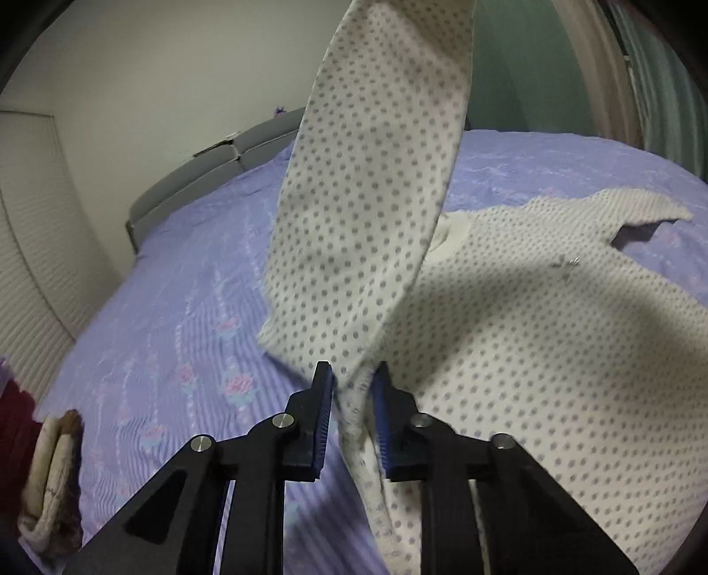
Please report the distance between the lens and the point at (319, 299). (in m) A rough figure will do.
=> 0.13 metres.
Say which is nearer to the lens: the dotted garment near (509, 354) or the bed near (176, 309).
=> The dotted garment.
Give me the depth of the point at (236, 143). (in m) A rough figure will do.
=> 1.50 metres.
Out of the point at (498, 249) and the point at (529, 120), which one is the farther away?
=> The point at (529, 120).
